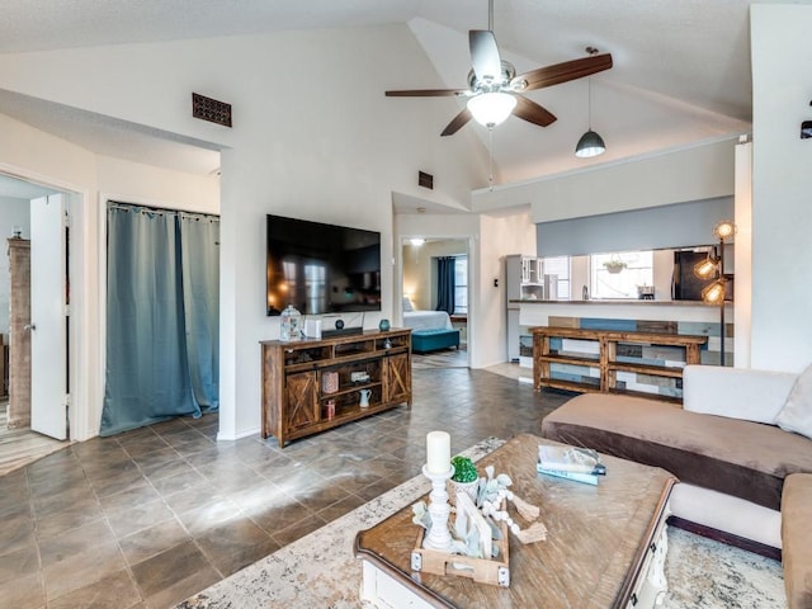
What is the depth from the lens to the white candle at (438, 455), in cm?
114.4
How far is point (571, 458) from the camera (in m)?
1.704
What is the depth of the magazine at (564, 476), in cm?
163.0
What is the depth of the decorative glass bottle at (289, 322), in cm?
344.5
